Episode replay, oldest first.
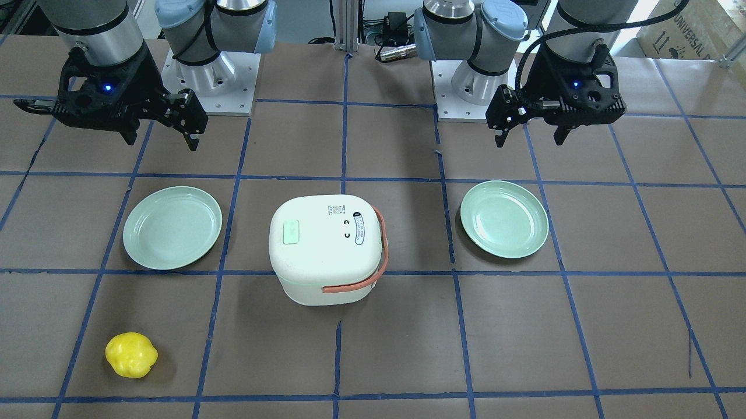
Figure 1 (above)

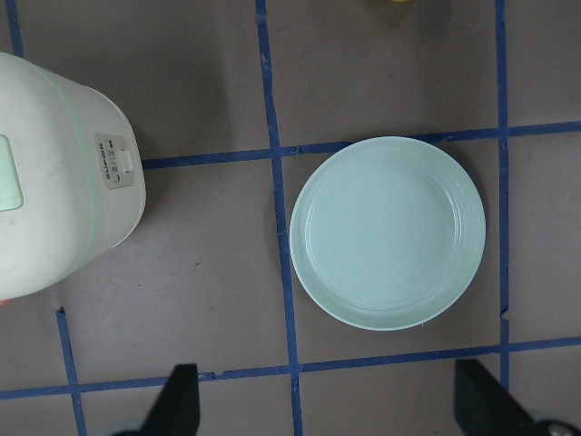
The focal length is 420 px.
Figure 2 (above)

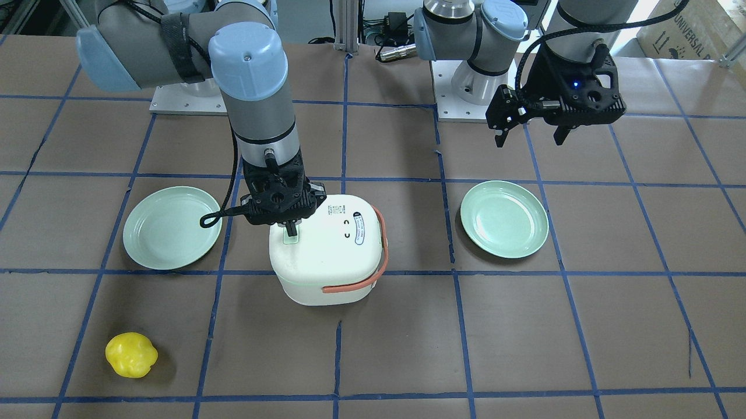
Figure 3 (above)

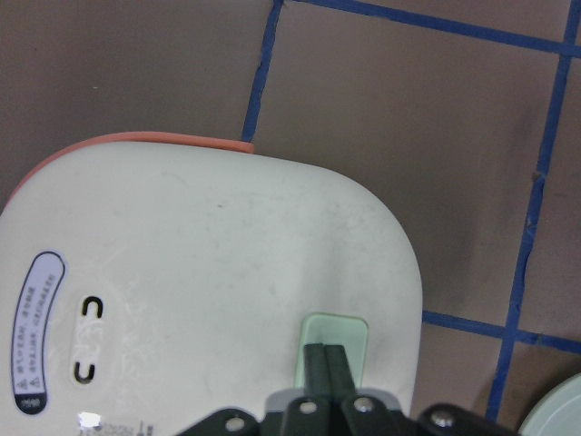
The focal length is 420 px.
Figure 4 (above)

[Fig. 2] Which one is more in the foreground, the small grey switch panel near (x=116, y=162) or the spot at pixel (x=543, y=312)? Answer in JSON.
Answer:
{"answer": "small grey switch panel near (x=116, y=162)"}
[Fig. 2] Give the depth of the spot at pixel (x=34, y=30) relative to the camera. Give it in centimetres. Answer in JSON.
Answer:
{"answer_cm": 41.7}
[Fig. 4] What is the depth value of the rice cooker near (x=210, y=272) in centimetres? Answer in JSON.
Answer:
{"answer_cm": 16.3}
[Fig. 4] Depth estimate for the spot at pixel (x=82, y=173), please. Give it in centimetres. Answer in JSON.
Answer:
{"answer_cm": 16.8}
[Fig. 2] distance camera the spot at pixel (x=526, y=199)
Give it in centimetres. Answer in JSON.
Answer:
{"answer_cm": 45.4}
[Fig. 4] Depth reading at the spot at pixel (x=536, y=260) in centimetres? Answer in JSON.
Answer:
{"answer_cm": 34.7}
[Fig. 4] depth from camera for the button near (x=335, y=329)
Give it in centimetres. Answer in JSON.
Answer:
{"answer_cm": 16.3}
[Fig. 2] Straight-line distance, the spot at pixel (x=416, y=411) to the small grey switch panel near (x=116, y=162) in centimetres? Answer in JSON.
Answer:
{"answer_cm": 41.9}
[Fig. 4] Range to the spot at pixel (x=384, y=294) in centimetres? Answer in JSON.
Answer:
{"answer_cm": 16.5}
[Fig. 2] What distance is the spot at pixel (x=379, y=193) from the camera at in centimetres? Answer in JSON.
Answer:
{"answer_cm": 44.1}
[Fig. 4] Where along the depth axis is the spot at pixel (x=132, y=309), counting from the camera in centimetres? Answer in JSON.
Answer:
{"answer_cm": 16.3}
